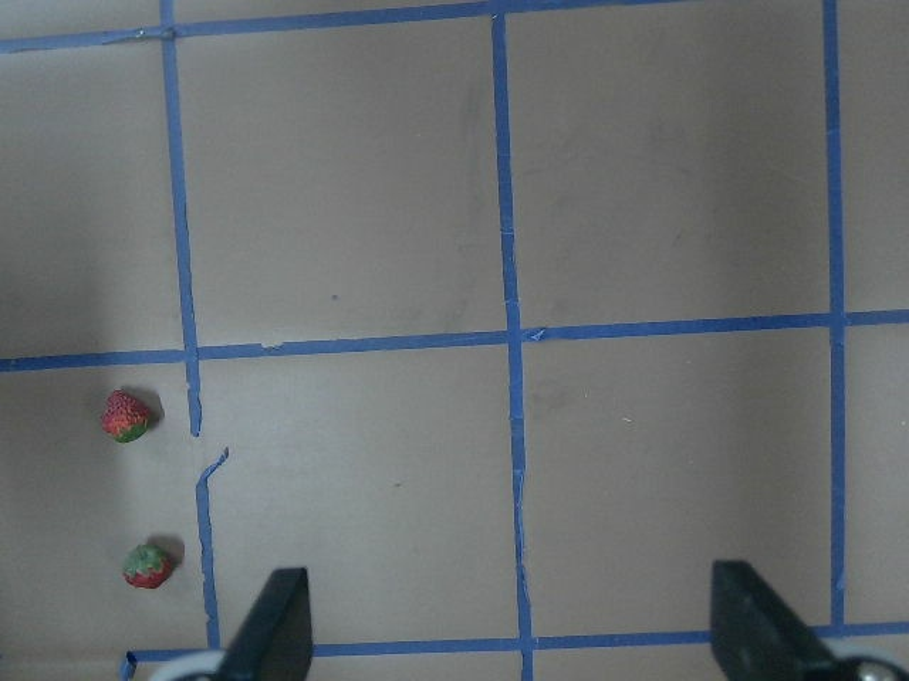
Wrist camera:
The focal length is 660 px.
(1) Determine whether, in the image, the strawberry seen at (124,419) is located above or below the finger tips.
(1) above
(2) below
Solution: (1) above
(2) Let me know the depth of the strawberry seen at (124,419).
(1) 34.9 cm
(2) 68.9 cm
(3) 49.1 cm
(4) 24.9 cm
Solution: (3) 49.1 cm
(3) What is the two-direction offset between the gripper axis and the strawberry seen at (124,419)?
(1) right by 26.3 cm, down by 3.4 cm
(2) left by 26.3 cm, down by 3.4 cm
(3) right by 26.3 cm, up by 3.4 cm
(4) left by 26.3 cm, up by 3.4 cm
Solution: (2) left by 26.3 cm, down by 3.4 cm
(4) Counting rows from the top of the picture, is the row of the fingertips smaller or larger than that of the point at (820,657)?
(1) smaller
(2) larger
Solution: (1) smaller
